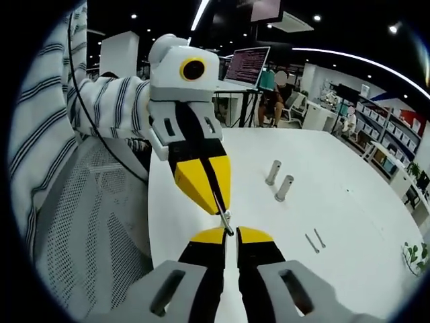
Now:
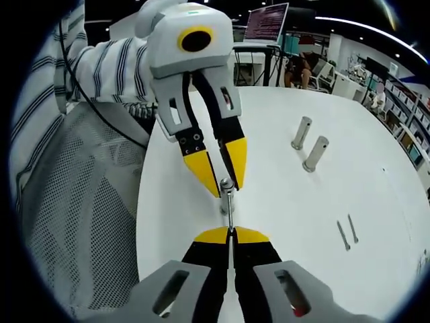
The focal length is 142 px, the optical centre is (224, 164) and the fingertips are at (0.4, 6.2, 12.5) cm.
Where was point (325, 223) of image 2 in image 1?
[295, 236]
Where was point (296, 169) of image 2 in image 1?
[269, 200]
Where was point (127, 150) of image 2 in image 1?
[130, 181]
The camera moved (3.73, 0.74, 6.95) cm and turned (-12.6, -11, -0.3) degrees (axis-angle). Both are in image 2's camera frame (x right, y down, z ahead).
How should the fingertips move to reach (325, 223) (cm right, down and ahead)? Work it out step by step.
In image 1: (295, 236)
Lens distortion: too large to triangulate
Estimated depth ≈ 15.4 cm
Right of the camera ≈ 14.6 cm
Down from the camera ≈ 8.5 cm
Offset = (right, down, depth) - fingertips = (14.6, 8.5, 15.4) - (0.4, 6.2, 12.5) = (14.2, 2.3, 2.9) cm
Between the fingers? no
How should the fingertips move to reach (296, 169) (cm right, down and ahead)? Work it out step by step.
In image 1: (269, 200)
Lens distortion: small
With the camera's turn undone = (269, 200) rotated by (12.6, 11, 0.3) degrees = (299, 170)
Disparity in x = 299 - 296 = 3 px, too small to triangulate
Estimated depth ≈ 22.0 cm
Right of the camera ≈ 12.3 cm
Down from the camera ≈ 0.9 cm
Offset = (right, down, depth) - fingertips = (12.3, 0.9, 22.0) - (0.4, 6.2, 12.5) = (11.9, -5.3, 9.5) cm
Between the fingers? no
